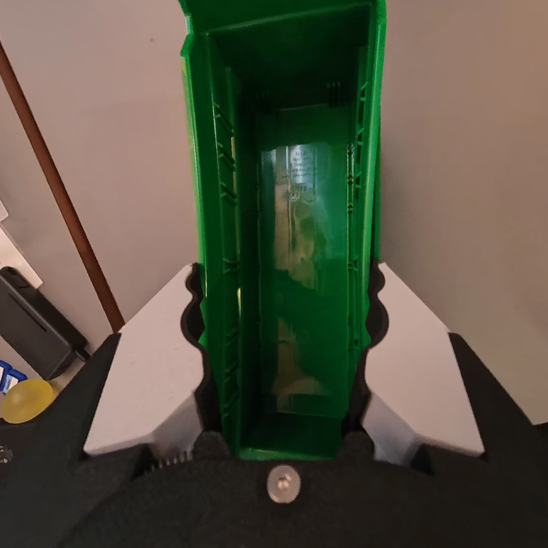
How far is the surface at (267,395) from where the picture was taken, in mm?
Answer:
about 216 millimetres
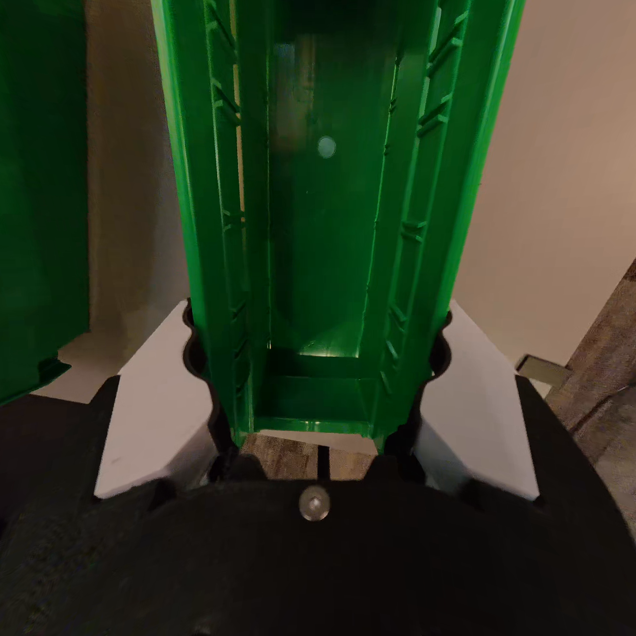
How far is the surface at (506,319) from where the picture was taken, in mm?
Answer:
about 219 millimetres
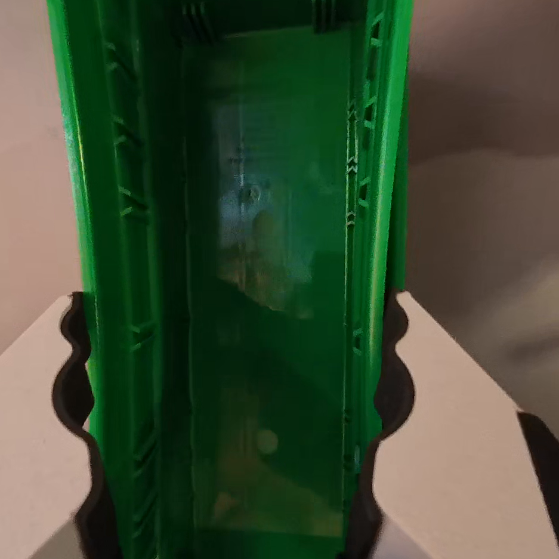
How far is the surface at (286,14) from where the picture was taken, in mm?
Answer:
about 211 millimetres
